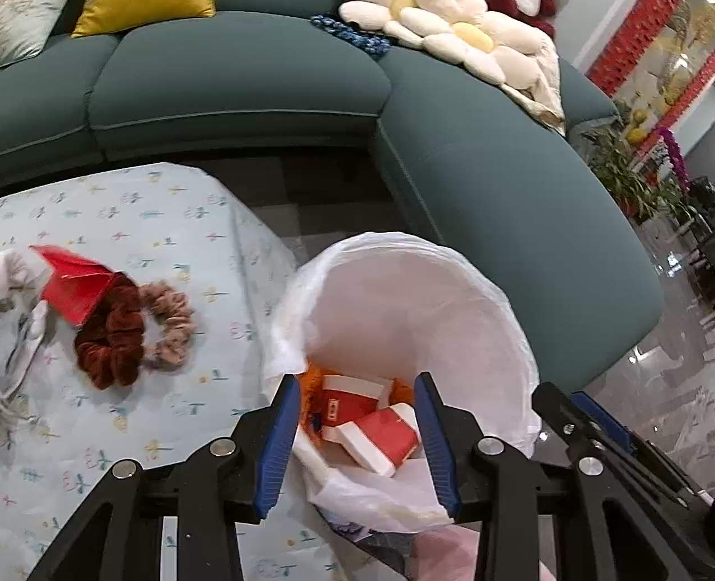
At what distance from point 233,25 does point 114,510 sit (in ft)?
3.241

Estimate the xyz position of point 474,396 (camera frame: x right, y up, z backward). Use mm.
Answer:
(134, -121, -363)

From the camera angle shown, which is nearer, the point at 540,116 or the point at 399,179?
the point at 399,179

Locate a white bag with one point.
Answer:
(455, 320)

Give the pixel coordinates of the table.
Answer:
[75, 477]

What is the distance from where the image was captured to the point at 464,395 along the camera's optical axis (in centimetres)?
37.9

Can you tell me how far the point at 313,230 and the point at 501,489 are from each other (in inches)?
35.82

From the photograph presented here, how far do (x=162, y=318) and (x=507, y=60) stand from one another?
124.3 cm

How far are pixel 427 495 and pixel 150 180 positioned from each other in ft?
1.366

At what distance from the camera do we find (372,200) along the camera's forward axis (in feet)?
3.491

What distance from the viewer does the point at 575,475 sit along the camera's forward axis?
6.4 centimetres

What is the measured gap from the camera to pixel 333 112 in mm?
723

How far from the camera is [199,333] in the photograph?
0.830 feet

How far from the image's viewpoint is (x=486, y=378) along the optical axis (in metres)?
0.352

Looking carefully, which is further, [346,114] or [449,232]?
[346,114]

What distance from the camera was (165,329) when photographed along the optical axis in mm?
239

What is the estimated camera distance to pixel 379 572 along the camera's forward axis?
0.267m

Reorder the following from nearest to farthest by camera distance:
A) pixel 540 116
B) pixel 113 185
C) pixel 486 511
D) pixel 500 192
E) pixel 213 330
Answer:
pixel 486 511 < pixel 213 330 < pixel 113 185 < pixel 500 192 < pixel 540 116

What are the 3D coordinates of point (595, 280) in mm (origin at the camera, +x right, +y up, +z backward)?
(475, 21, -570)

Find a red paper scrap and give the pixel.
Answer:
(72, 287)

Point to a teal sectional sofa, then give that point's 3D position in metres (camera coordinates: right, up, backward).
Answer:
(243, 91), at (-0.237, 0.416, -0.605)
